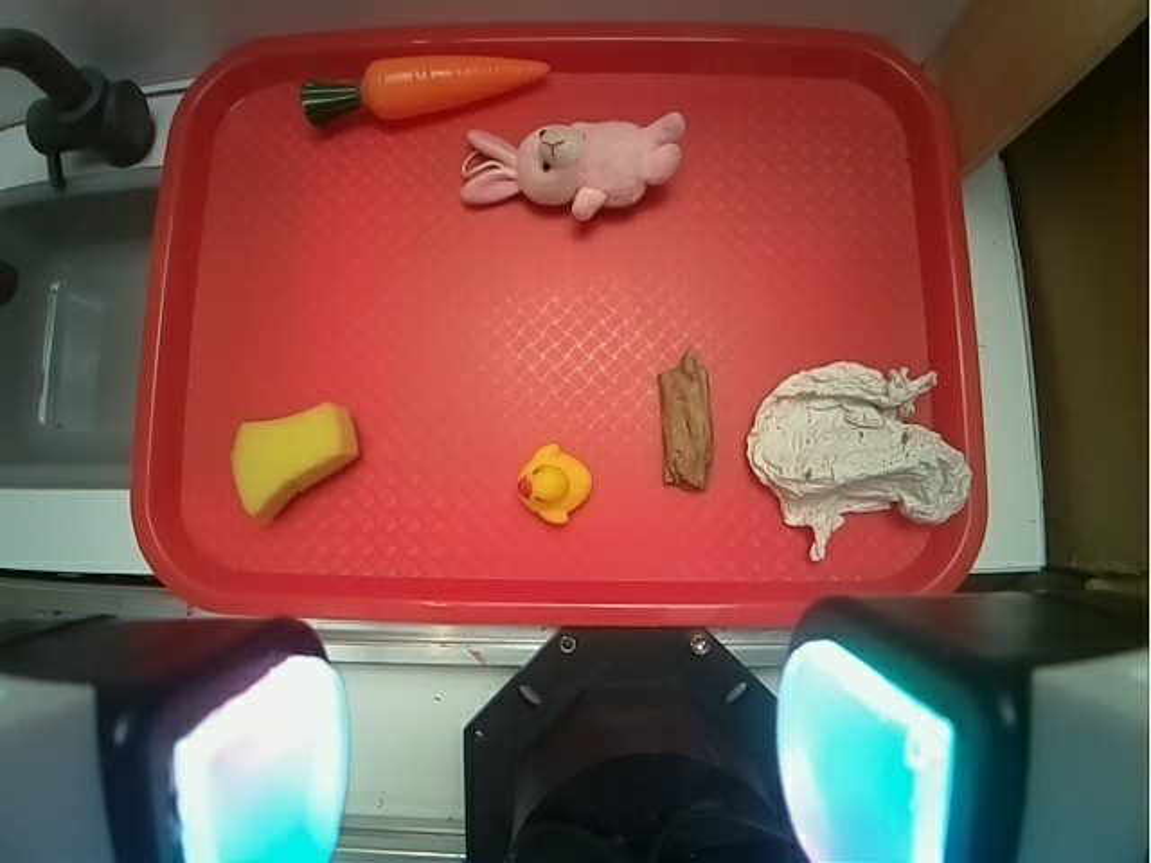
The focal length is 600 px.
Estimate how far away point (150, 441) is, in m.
0.305
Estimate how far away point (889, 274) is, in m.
0.308
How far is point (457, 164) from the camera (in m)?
0.326
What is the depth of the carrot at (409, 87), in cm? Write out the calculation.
True size ≈ 13.8 cm
Edges: (301, 101), (547, 70)
Size in the image = √((547 − 301)² + (101 − 70)²) = 248 px
Depth = focal length × true size ÷ size in the image = 600 × 13.8 ÷ 248 = 33.4 cm
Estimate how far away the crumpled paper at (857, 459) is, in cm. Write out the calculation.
True size ≈ 7.5 cm
Edges: (829, 365), (873, 511)
Size in the image = √((873 − 829)² + (511 − 365)²) = 152 px
Depth = focal length × true size ÷ size in the image = 600 × 7.5 ÷ 152 = 29.6 cm
